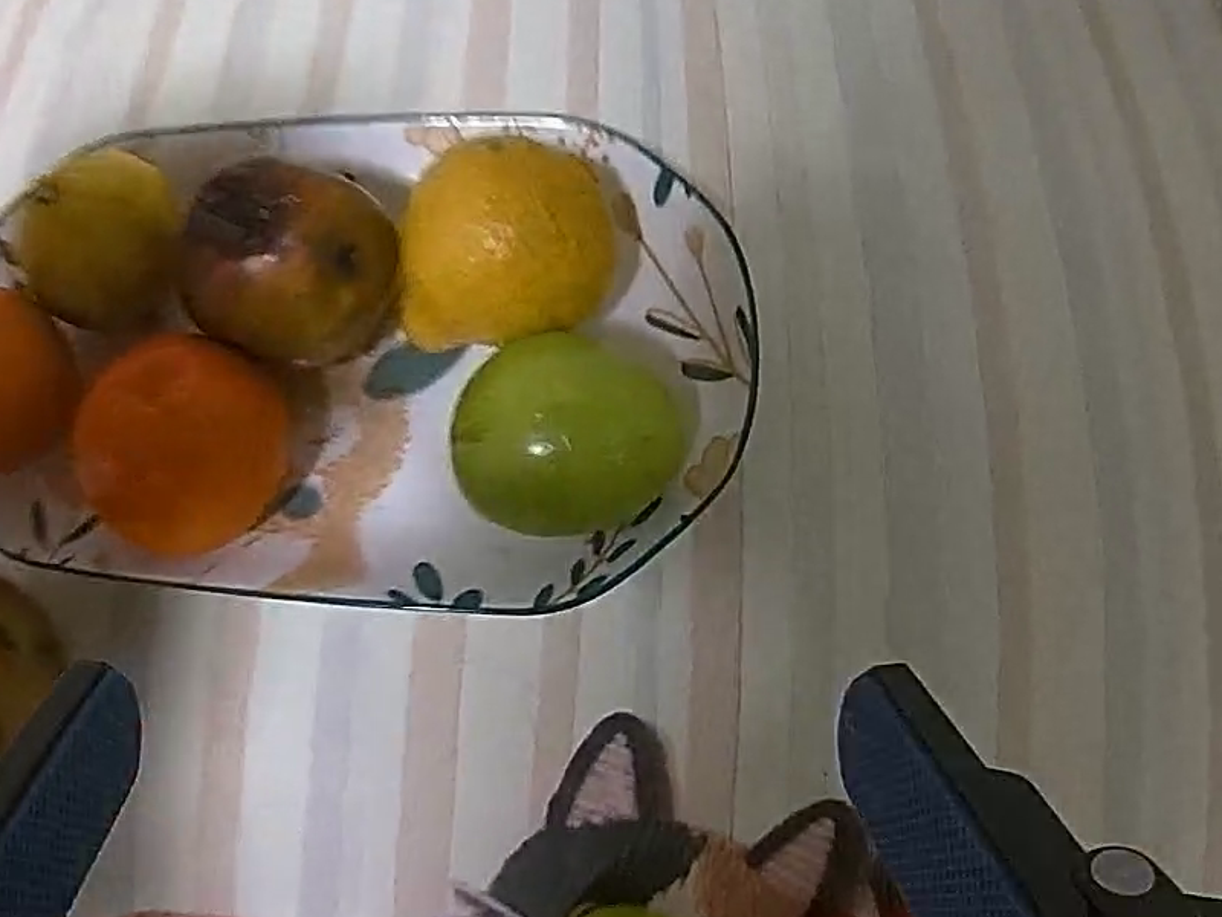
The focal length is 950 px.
(1) What's the minimum gripper opening that fits around the green fruit near [564, 440]? Reply in plain English.
Solution: My estimate is 0.057 metres.
(2) I'd like to know the width of the brown pear-like fruit near [283, 254]. Reply in plain English.
Solution: Something like 0.062 metres.
(3) How far away from the viewer does the plate sit? Reply in plain English.
Solution: Estimated at 0.277 metres.
